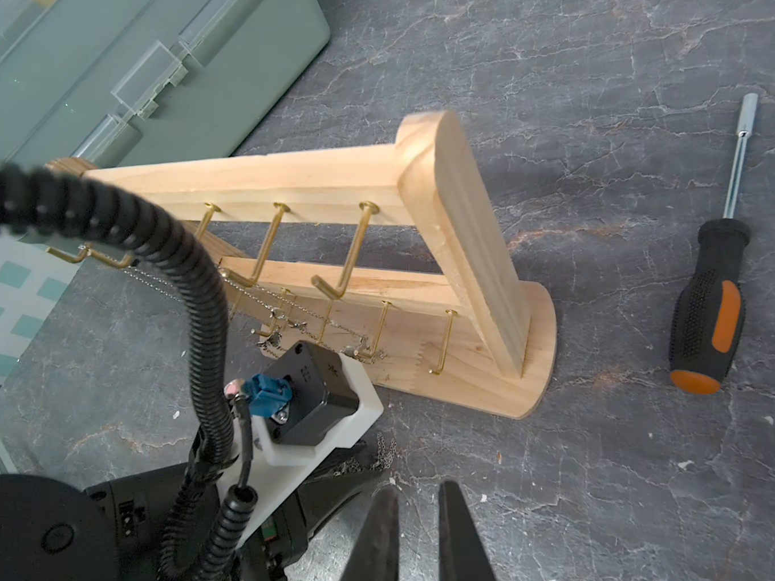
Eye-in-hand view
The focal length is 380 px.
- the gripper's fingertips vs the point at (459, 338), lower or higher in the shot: lower
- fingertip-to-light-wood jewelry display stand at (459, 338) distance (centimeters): 18.5
